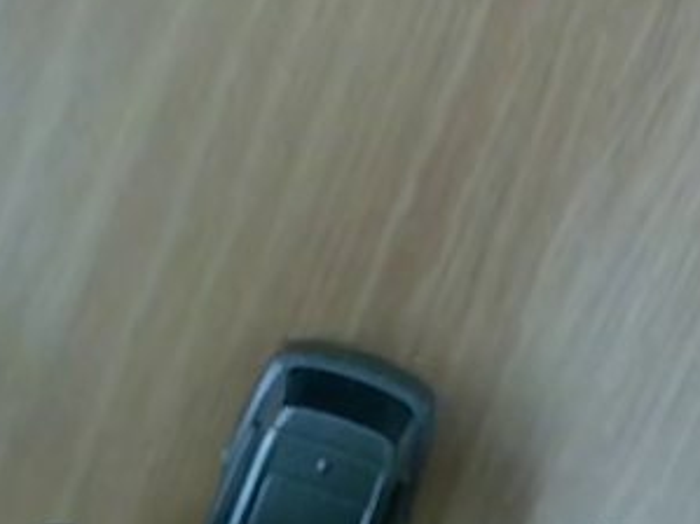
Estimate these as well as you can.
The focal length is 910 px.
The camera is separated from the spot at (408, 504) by 12.9 cm.
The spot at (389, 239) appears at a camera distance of 13.8 cm.
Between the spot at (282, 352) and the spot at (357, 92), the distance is 4.0 cm.
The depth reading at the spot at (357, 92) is 13.7 cm.
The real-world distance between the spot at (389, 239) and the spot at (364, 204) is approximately 0.6 cm.
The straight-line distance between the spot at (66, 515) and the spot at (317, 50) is 7.8 cm.
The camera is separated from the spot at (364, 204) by 13.7 cm.
